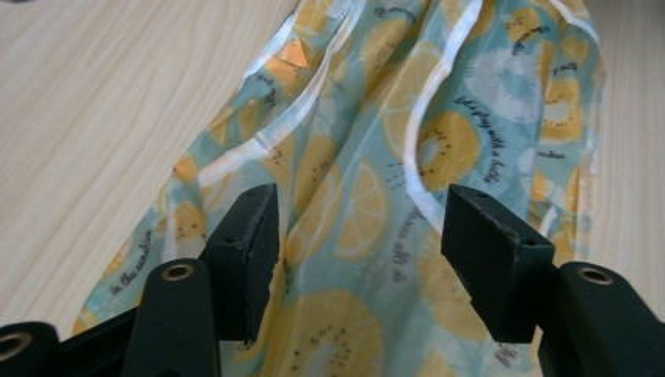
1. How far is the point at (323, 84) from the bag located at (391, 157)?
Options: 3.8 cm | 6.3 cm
6.3 cm
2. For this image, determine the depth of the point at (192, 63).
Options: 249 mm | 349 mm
249 mm
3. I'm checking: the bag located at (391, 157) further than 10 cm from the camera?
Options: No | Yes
Yes
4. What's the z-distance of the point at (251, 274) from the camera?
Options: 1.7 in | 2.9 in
2.9 in
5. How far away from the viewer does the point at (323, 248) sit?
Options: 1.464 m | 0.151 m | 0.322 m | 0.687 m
0.151 m
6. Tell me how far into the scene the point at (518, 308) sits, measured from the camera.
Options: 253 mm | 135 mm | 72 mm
72 mm
